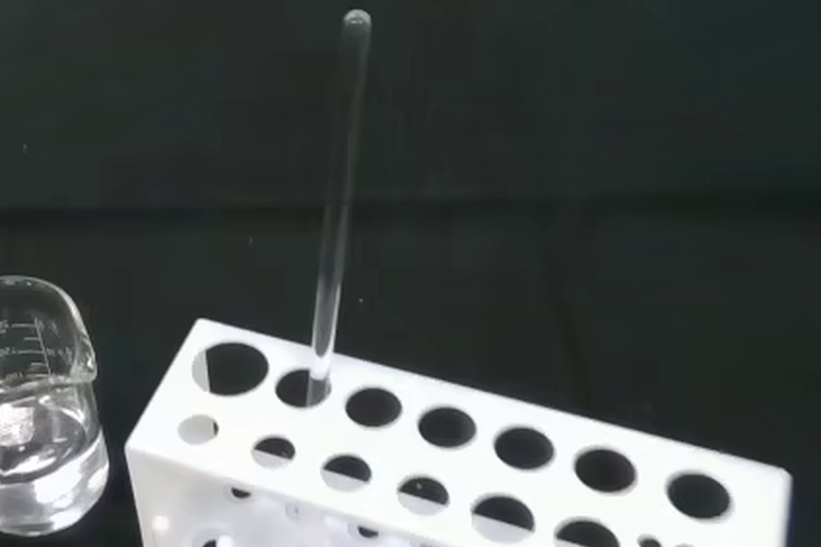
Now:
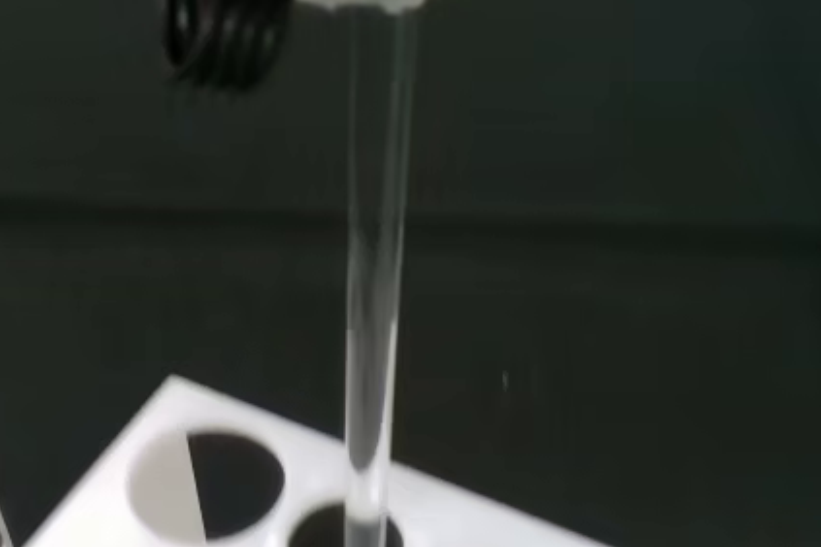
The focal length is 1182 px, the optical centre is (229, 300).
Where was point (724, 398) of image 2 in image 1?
[487, 297]
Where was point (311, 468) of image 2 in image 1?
[281, 357]
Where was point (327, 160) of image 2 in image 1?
[234, 162]
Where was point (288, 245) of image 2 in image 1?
[219, 224]
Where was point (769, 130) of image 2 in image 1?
[511, 124]
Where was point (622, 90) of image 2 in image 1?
[419, 100]
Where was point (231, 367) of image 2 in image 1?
[198, 306]
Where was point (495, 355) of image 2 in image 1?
[356, 284]
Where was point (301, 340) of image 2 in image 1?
[238, 285]
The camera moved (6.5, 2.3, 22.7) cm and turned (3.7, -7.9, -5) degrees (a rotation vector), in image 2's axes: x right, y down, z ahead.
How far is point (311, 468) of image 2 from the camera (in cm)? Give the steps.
Same point in image 1: (281, 357)
Lens distortion: small
Without the rotation = (281, 357) rotated by (-3.7, 7.9, 5) degrees = (438, 447)
Disparity in x = 438 - 311 = 127 px
Pixels from centre = 438 - 229 = 209 px
Depth = (focal length × move right - pixels from centre × move ahead) / disparity = (1182 × 6.5 - 209 × 22.7) / 127 = (7683 - 4744.3) / 127 = 2938.7 / 127 = 23.1 cm
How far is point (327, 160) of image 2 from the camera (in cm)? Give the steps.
Same point in image 1: (234, 162)
Lens distortion: small
Without the rotation = (234, 162) rotated by (-3.7, 7.9, 5) degrees = (406, 246)
Disparity in y = 246 - 160 = 86 px
Pixels from centre = 246 - 300 = -54 px
Depth = (focal length × move down - pixels from centre × move ahead) / disparity = (1182 × 2.3 - (-54) × 22.7) / 86 = (2718.6 - (-1225.8)) / 86 = 3944.4 / 86 = 45.9 cm
